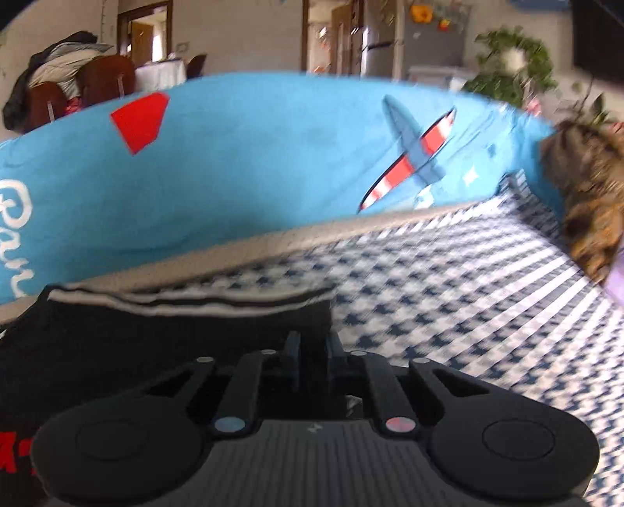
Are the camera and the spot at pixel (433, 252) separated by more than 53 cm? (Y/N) N
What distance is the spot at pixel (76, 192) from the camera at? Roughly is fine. approx. 20 cm
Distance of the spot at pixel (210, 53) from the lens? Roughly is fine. approx. 278 cm
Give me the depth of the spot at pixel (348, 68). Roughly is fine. approx. 338 cm
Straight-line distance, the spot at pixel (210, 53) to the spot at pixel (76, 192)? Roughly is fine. approx. 389 cm
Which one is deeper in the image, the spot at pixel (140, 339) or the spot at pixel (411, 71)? the spot at pixel (411, 71)
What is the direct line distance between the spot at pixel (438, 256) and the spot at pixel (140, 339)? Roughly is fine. approx. 27 cm
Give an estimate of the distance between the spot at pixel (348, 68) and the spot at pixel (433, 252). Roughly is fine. approx. 422 cm
